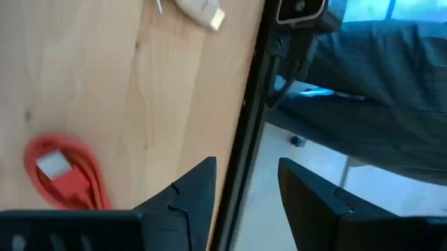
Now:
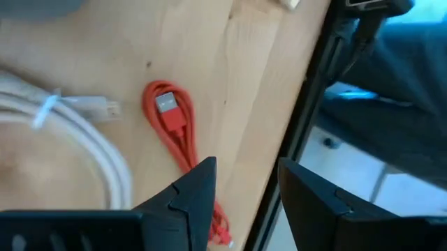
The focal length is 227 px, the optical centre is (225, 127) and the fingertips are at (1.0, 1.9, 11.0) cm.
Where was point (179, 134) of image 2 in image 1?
[82, 197]
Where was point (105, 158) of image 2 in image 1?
out of view
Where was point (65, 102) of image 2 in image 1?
out of view
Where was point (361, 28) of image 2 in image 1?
[293, 47]
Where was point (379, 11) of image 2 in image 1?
[308, 29]
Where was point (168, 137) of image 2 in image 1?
[65, 205]
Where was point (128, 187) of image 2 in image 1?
out of view
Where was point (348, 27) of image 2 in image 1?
[281, 44]
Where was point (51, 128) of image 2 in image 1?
out of view
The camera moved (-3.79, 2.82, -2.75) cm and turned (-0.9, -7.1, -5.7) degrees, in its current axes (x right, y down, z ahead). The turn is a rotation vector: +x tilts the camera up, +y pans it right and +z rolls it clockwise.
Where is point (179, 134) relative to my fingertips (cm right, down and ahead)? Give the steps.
Match in image 1: (82, 197)
Lens distortion: small
Without the rotation = (82, 197) rotated by (0.9, 7.1, 5.7) degrees = (114, 176)
Parallax in x = 114 - 179 = -65 px
Pixels from centre = 114 - 225 = -111 px
Depth = (focal length * move right - pixels from centre * move ahead) / parallax = (227 * (-3.79) - (-111) * (-2.75)) / (-65) = (-860.33 - 305.25) / (-65) = -1165.58 / (-65) = 17.9 cm
Right of the camera = (x - centre x) * depth / focal length = (179 - 225) * 17.9 / 227 = -3.6 cm
Down from the camera = (y - centre y) * depth / focal length = (134 - 127) * 17.9 / 227 = 0.6 cm
From the fingertips = (right, down, depth) - fingertips = (-3.6, 0.6, 17.9) - (1.0, 1.9, 11.0) = (-4.6, -1.3, 6.9) cm
Is that point where the fingertips would close? no
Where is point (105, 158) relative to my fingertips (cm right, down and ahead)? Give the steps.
Match in image 1: out of view, so can't triangulate
Estimated depth ≈ 15.8 cm
Right of the camera = (x - centre x) * depth / focal length = (105 - 225) * 15.8 / 227 = -8.4 cm
Down from the camera = (y - centre y) * depth / focal length = (158 - 127) * 15.8 / 227 = 2.2 cm
From the fingertips = (right, down, depth) - fingertips = (-8.4, 2.2, 15.8) - (1.0, 1.9, 11.0) = (-9.4, 0.3, 4.8) cm
Is that point where the fingertips would close? no
